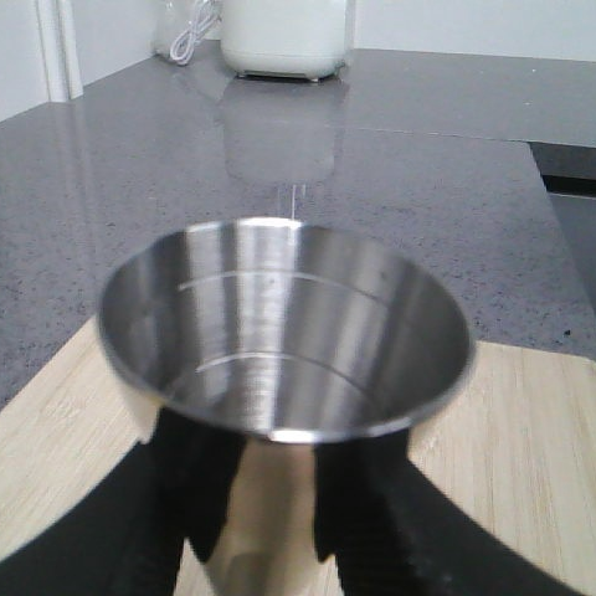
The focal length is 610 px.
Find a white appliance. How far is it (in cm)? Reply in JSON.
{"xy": [273, 37], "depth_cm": 94.9}
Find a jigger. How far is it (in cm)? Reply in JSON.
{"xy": [279, 348], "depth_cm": 10.3}
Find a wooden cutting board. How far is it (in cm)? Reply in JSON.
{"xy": [528, 452], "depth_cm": 26.8}
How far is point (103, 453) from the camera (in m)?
0.263
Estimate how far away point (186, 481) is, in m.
0.070
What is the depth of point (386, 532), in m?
0.076
